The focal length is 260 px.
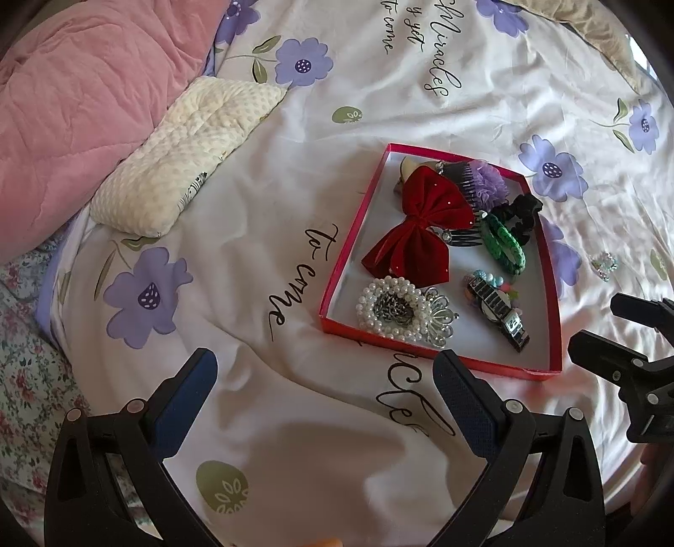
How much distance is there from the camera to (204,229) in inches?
12.14

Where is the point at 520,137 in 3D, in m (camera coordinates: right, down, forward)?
(0.360, -0.257, 0.326)

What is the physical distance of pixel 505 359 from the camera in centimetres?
17.1

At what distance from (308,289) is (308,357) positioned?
7.1 centimetres

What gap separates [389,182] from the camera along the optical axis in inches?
12.31

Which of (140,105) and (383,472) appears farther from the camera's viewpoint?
(140,105)

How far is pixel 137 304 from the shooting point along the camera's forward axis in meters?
0.25

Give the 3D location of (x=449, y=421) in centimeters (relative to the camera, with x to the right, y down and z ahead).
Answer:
(8.6, 10.0, 14.4)

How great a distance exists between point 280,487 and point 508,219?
1.176 feet

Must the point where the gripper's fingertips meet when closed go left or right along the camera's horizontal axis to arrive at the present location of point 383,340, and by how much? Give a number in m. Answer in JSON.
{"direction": "right", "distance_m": 0.042}

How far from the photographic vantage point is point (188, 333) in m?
0.22

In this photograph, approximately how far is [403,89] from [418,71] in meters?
0.06

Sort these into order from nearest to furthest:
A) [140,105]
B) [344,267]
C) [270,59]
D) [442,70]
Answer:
[344,267] → [140,105] → [442,70] → [270,59]

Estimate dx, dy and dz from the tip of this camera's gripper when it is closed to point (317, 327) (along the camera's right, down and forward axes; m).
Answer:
(-0.006, 0.005, 0.069)

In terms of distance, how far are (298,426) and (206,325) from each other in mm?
129

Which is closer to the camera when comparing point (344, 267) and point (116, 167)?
point (344, 267)

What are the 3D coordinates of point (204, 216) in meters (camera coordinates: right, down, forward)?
(-0.164, -0.081, 0.322)

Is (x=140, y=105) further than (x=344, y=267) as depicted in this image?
Yes

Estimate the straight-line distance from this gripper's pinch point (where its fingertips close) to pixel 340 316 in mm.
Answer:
79

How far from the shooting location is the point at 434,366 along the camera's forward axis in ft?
0.35

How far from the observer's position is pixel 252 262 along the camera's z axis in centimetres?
26.3

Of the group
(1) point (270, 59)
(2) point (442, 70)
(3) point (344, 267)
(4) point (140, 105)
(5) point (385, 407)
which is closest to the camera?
(5) point (385, 407)

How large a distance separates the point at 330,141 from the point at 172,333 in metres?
0.36

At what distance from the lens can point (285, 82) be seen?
0.49 m

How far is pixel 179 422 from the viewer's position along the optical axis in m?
0.07

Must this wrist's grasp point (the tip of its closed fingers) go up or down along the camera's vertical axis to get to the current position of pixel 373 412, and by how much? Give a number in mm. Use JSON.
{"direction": "down", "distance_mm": 60}

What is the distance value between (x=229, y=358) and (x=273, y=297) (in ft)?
0.22
